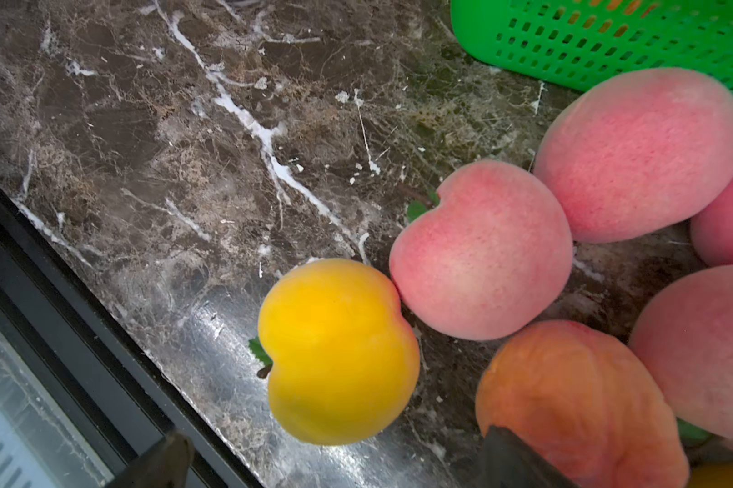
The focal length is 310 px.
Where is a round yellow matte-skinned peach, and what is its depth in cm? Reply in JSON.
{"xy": [338, 337], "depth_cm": 12.4}
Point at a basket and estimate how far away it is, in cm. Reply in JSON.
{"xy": [574, 42], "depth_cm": 16.1}
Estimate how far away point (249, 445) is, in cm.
19.5
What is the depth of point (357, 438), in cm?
13.1
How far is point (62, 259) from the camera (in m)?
0.23
